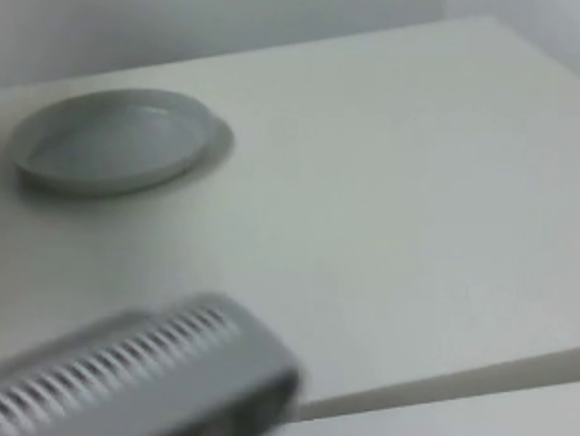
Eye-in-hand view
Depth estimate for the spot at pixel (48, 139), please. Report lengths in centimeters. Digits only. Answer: 94.6
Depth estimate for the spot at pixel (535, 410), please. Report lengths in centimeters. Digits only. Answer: 63.4
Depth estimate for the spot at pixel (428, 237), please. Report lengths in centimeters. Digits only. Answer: 77.6
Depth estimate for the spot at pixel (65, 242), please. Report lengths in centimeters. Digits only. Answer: 79.7
